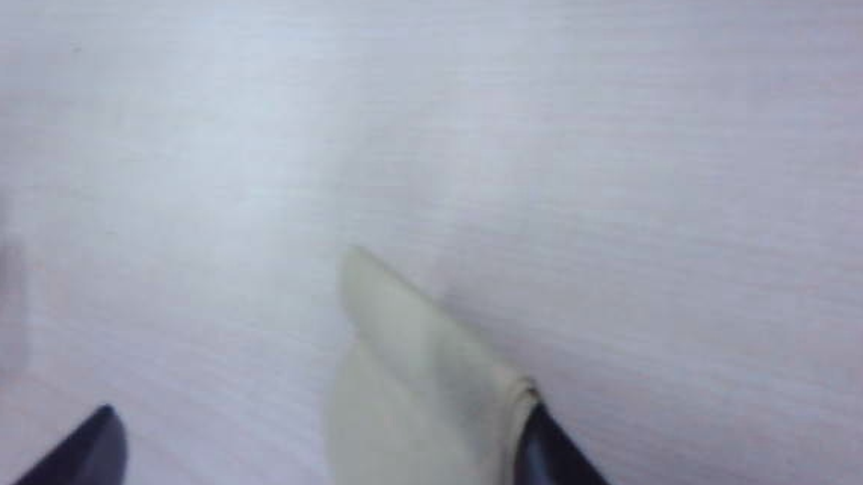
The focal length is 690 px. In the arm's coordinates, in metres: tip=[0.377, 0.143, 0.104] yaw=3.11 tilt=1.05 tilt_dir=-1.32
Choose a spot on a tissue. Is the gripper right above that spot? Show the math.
Tissue: at (413, 393)
Spot straight below the gripper: (473, 435)
Error right in the picture: about -0.016 m
Error up in the picture: about 0.009 m
Picture right, in the arm's axes = (cos(yaw), sin(yaw)) = (cos(3.11), sin(3.11)) = (-1.000, 0.032)
Picture up, in the arm's axes = (-sin(yaw), cos(yaw)) = (-0.032, -1.000)
Move = error right * picture right + error up * picture up = -0.016 * (-1.000, 0.032) + 0.009 * (-0.032, -1.000) = (0.016, -0.010) m
New position = tip + move = (0.377, 0.143) + (0.016, -0.010) = (0.393, 0.133) m
Distance to move = sqrt(0.016^2 + (-0.010)^2) = 0.019 m
Lined up (within 0.02 m)? 0.019 < 0.02, so yes
